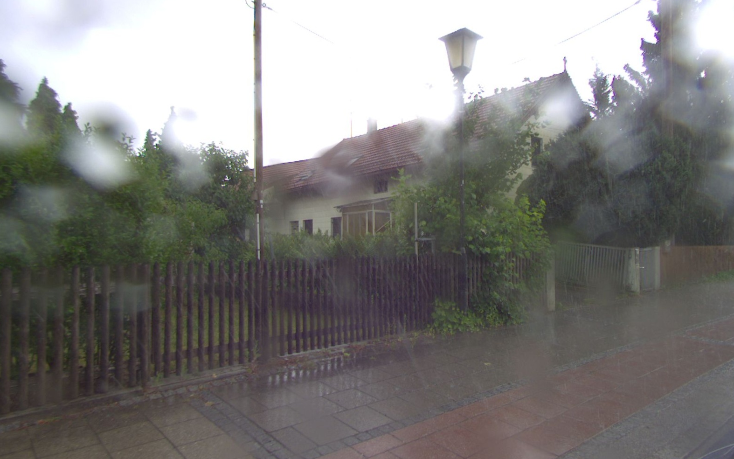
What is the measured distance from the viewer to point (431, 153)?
7802mm

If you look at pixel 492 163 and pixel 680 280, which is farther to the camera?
pixel 680 280

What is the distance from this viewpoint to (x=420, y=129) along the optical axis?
785 cm

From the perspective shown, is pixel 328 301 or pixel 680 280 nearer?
pixel 328 301

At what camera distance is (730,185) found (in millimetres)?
16305

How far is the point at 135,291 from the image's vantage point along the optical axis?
3779mm

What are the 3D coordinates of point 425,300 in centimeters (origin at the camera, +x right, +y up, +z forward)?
(80, -93, 639)

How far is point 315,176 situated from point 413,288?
55.2 feet

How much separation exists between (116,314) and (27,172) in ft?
13.2

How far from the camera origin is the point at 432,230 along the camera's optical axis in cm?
745

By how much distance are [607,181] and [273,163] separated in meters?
22.3

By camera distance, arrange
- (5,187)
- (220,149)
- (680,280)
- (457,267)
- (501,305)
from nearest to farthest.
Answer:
1. (5,187)
2. (457,267)
3. (501,305)
4. (220,149)
5. (680,280)

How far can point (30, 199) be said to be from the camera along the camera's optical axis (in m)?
3.54

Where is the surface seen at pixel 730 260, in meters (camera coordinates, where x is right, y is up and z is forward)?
(11.60, -0.94, 15.53)

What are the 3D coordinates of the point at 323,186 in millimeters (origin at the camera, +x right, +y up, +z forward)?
(-2185, 2044, 23005)

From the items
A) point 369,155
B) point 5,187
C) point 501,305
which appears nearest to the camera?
point 5,187

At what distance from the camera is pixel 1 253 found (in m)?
3.25

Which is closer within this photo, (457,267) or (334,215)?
(457,267)

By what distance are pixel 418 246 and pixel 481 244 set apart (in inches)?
43.5

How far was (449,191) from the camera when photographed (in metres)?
8.40

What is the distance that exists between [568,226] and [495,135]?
659 cm

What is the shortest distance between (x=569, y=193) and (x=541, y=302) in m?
5.23

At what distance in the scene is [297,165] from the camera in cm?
2820
